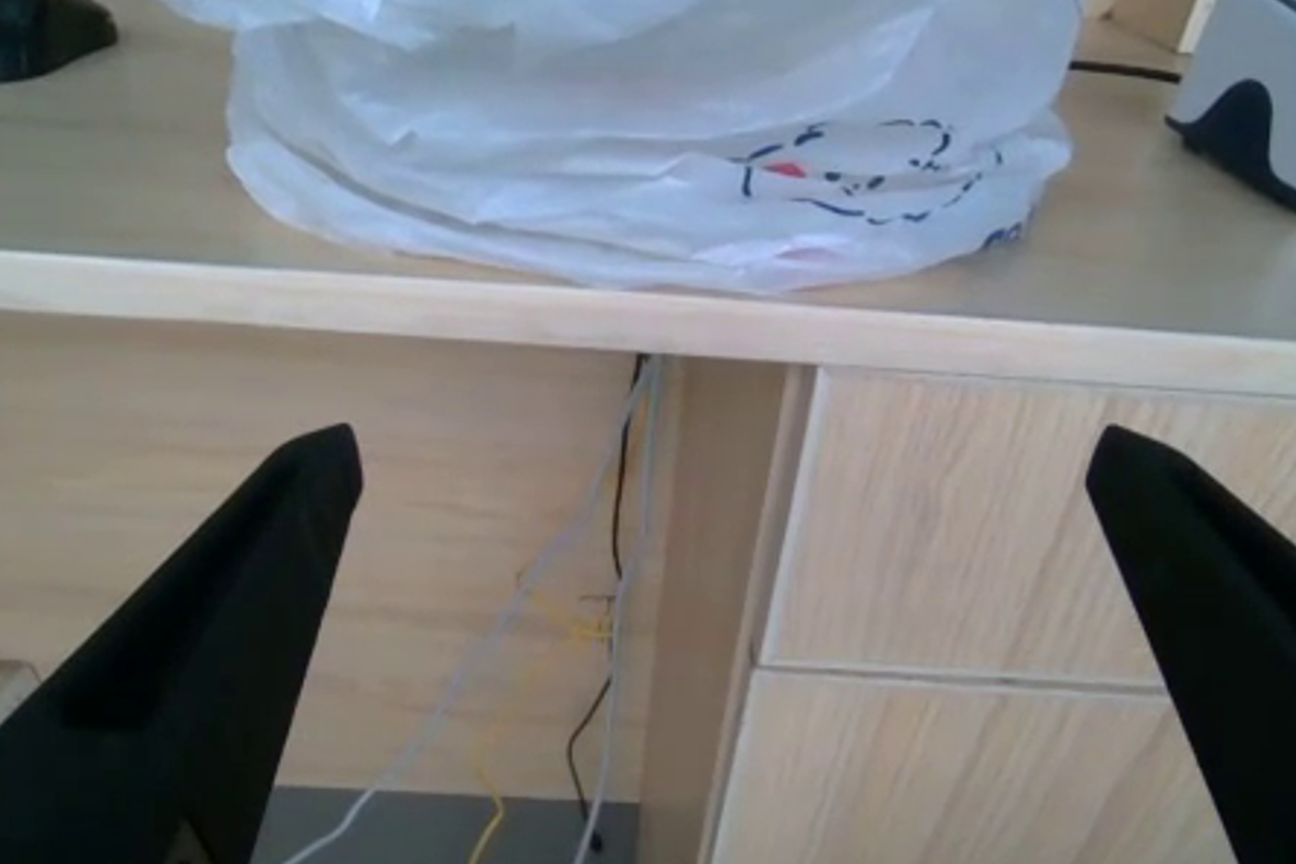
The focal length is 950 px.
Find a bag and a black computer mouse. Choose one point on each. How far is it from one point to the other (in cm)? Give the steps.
Bag: at (725, 121), depth ≈ 23.7 cm
Black computer mouse: at (4, 27), depth ≈ 37.8 cm
Gap across the image ≈ 29.4 cm
Depth gap = 37.8 - 23.7 = 14.1 cm
Total distance = √(gap across the image² + depth gap²) = √(29.4² + 14.1²) = 32.6 cm
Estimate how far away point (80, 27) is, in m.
0.410
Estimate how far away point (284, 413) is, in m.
0.840
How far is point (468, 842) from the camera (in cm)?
110.0
